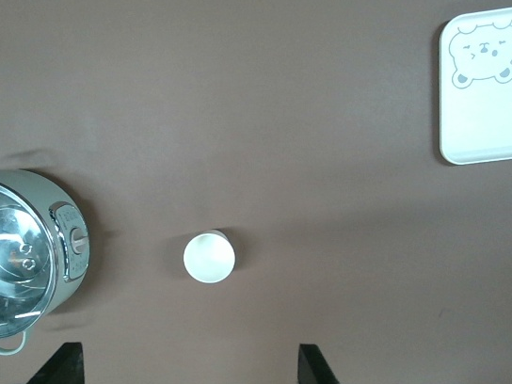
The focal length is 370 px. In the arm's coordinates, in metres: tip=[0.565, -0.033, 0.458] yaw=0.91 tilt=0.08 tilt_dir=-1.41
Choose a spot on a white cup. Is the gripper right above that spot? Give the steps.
White cup: at (209, 257)
Where the gripper would land: (222, 222)
Error right in the image ~ -0.019 m
Error up in the image ~ -0.043 m
Image right, in the arm's axes = (cos(yaw), sin(yaw)) = (cos(0.91), sin(0.91)) = (0.614, 0.790)
Image up, in the arm's axes = (-sin(yaw), cos(yaw)) = (-0.790, 0.614)
Move = error right * image right + error up * image up = -0.019 * (0.614, 0.790) + (-0.043) * (-0.790, 0.614) = (0.022, -0.041) m
Goal = tip + move = (0.565, -0.033) + (0.022, -0.041) = (0.587, -0.074) m
Length of the move = sqrt(0.022**2 + (-0.041)**2) = 0.047 m
Lined up (within 0.02 m)? 0.047 >= 0.02, so no
